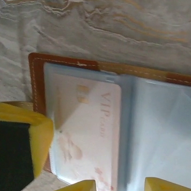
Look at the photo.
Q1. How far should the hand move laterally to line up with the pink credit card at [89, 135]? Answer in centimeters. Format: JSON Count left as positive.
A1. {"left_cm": 2.1}

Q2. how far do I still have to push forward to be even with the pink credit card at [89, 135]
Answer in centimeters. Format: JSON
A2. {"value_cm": 5.2}

